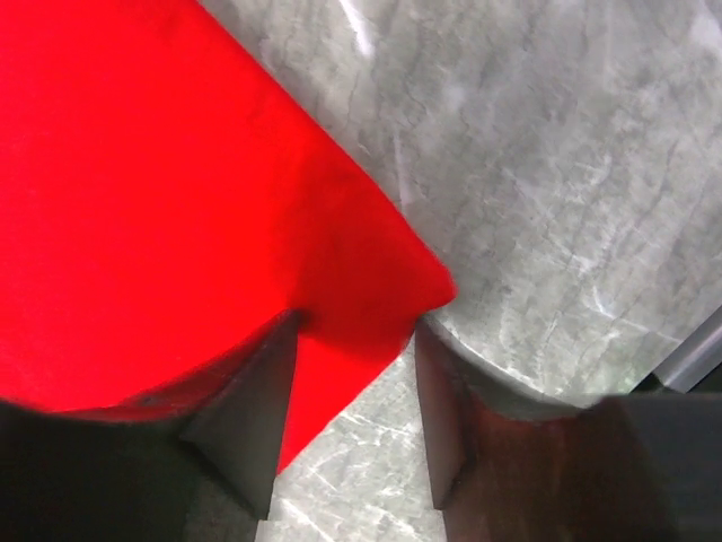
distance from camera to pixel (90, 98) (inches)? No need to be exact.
5 in
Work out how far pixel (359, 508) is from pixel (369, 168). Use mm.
152 mm
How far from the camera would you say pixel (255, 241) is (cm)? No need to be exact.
14 cm
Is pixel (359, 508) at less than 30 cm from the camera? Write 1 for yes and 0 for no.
1
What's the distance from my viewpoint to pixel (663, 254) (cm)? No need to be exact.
14 cm
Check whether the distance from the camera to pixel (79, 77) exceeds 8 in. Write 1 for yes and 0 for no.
0
